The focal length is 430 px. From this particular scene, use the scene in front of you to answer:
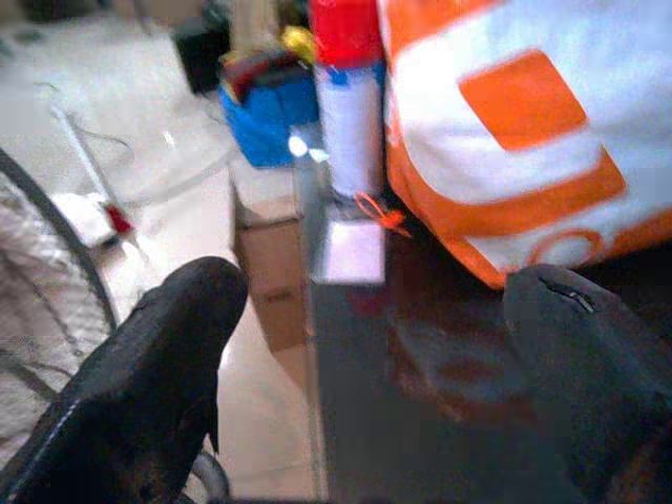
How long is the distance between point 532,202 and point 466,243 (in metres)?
0.067

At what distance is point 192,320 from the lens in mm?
75

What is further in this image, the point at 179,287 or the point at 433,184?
the point at 433,184

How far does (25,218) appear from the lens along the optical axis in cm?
22.3

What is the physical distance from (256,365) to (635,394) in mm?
996

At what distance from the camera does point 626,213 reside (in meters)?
0.295

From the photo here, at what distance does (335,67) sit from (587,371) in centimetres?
34.5

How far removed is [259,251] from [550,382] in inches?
33.14

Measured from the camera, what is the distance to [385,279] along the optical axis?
1.176 feet

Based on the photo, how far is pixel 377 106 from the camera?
0.376 meters

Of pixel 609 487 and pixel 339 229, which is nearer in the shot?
pixel 609 487

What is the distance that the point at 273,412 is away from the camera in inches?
35.69

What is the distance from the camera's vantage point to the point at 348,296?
1.156 feet

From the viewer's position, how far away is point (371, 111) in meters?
0.377

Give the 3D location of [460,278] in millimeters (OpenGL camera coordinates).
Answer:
(99, -21, -351)

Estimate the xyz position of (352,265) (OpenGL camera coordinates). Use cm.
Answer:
(0.9, -1.1, -37.3)

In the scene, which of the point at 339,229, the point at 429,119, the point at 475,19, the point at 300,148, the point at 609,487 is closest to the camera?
the point at 609,487

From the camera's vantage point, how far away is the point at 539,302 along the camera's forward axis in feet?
0.281

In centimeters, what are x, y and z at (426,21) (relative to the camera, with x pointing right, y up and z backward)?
(5.3, 14.6, -26.1)

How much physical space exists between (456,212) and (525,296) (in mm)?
242

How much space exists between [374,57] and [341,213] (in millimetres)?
150

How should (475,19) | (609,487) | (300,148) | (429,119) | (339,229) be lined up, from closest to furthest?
(609,487)
(475,19)
(429,119)
(339,229)
(300,148)

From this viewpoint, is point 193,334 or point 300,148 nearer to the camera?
point 193,334
